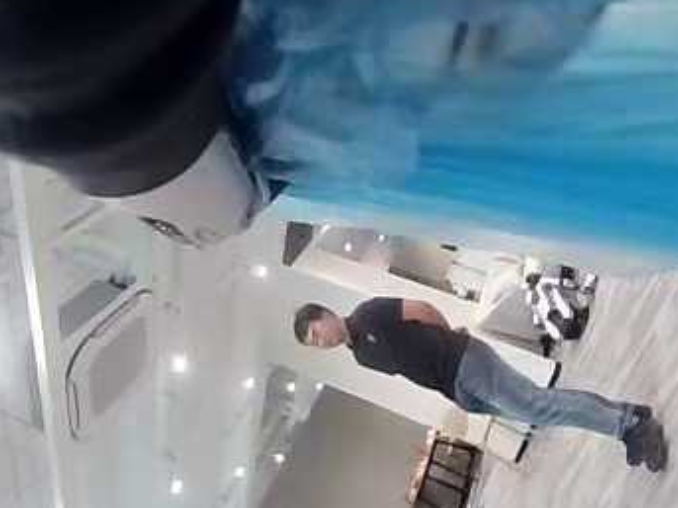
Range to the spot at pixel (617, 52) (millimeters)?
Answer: 102
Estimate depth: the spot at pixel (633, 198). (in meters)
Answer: 0.157
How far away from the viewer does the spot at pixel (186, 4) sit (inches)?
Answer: 2.4
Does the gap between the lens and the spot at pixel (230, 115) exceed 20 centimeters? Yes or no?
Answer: No
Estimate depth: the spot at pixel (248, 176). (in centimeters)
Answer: 10.6
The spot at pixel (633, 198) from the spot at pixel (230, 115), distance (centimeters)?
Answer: 11.3
